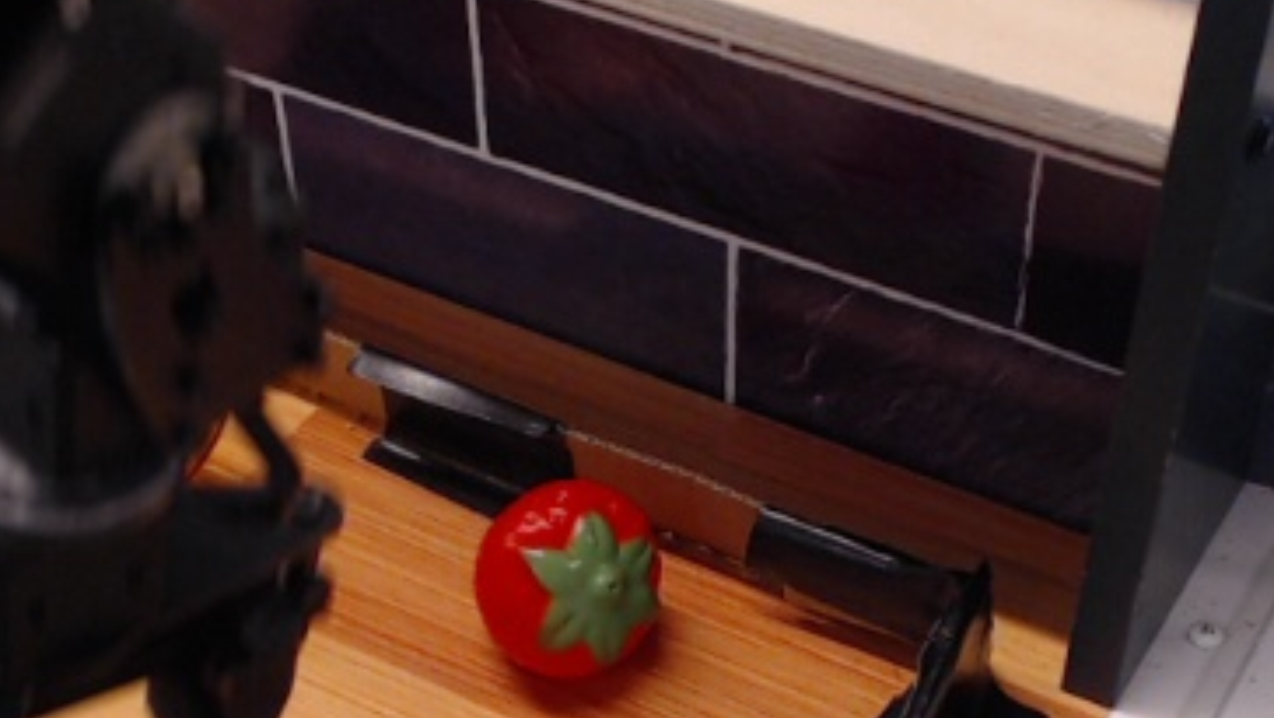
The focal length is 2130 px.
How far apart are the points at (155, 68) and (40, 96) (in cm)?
1.7
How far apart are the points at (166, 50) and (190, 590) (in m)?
0.13
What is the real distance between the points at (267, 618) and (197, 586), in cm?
2.0
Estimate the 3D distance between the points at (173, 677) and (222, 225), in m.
0.15
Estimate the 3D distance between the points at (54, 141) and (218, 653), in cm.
14.8
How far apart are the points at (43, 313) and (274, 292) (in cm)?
3.2
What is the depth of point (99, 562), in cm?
32.5
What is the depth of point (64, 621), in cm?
33.3
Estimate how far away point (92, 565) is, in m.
0.33
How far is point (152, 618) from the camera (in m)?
0.35
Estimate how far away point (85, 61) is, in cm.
23.3
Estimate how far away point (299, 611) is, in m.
0.37
